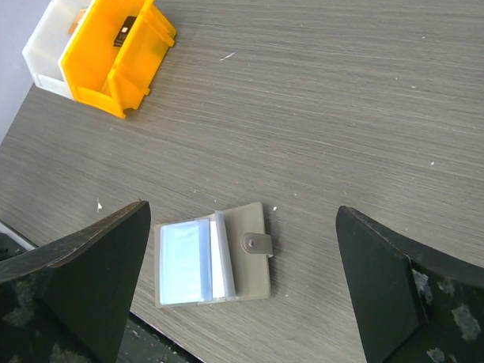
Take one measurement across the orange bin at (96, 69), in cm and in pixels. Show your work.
Actual size ≈ 13.8 cm
Edges: (77, 28), (158, 69)
Size in the image = √((158 - 77)² + (69 - 28)²) = 91 px
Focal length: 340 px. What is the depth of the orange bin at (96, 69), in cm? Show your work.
Depth = focal length · actual size / size in the image = 340 · 13.8 / 91 = 51.6 cm
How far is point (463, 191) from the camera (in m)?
0.330
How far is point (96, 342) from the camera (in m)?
0.101
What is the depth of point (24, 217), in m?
0.575
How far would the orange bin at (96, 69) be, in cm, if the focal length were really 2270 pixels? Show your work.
Depth = focal length · actual size / size in the image = 2270 · 13.8 / 91 = 344.2 cm
